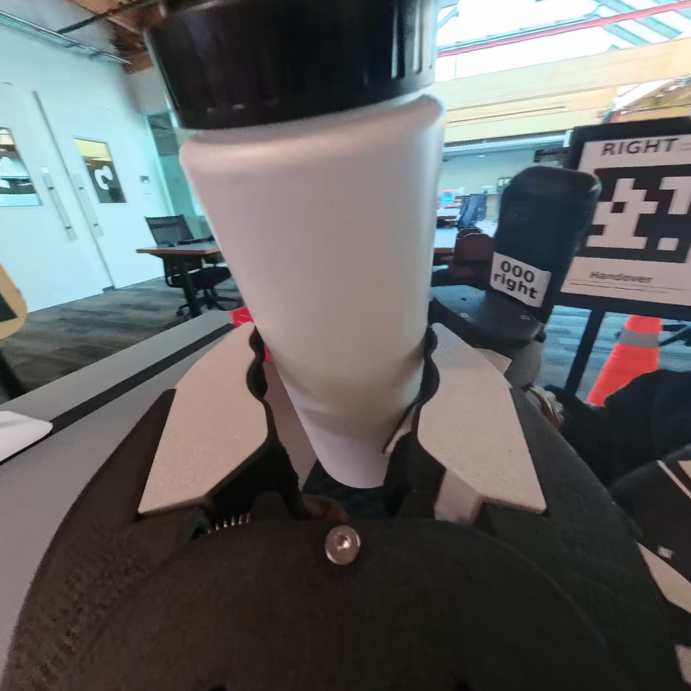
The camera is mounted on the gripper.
| distance camera to the black cap located at x=291, y=56 | 4.7 cm |
| distance camera to the bottle located at x=317, y=261 | 6.9 cm |
| distance camera to the point at x=449, y=556 | 4.8 cm |
| distance camera to the point at x=98, y=123 | 409.1 cm |
| distance camera to the point at x=492, y=342 | 17.7 cm |
| distance camera to the point at x=125, y=618 | 4.2 cm |
